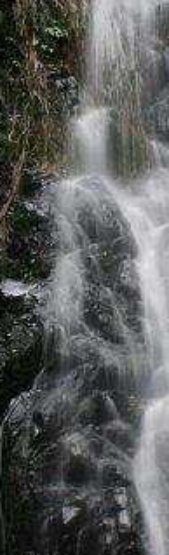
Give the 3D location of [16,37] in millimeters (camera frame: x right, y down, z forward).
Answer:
(-626, -2216, 8046)

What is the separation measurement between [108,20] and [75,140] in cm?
171

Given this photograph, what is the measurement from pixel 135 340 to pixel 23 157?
197cm

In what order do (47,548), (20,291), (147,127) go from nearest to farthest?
(47,548) < (20,291) < (147,127)

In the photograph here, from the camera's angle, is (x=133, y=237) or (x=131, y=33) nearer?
(x=133, y=237)

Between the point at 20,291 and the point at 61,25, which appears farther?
the point at 61,25

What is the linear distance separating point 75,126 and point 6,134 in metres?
0.79

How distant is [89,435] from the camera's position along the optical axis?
5562 millimetres

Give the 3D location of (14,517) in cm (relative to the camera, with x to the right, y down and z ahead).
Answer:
(-42, 146, 535)

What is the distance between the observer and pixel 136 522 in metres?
5.18

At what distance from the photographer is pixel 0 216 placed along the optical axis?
6.77 metres

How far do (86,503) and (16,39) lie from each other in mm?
4566

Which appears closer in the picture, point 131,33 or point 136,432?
point 136,432

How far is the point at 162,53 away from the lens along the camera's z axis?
8.26 m

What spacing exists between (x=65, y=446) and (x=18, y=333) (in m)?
0.98

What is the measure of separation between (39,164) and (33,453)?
275cm

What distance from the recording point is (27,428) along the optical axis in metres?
5.62

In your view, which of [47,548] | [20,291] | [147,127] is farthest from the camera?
[147,127]

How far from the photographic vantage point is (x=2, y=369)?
597 cm

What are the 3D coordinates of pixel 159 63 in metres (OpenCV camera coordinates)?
(0.71, -2.02, 8.19)

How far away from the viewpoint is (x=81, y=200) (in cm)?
704

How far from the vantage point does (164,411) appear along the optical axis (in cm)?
574

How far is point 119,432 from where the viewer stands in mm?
5627
